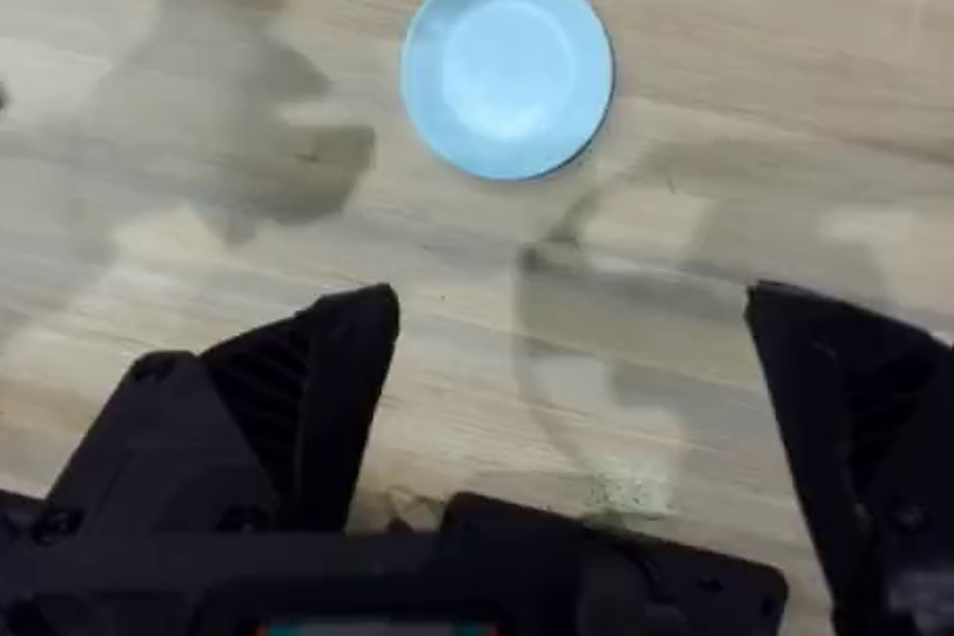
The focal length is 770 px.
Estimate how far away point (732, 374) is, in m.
0.431
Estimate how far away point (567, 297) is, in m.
0.432
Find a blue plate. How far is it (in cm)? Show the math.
Location: (508, 59)
Edge pixels: (401, 72), (611, 72)
Apparent span = 611 - 401 = 210 px
Real span ~ 11.4 cm
Depth = focal length * real span / apparent span = 770 * 11.4 / 210 = 41.8 cm
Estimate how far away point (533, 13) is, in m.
0.410
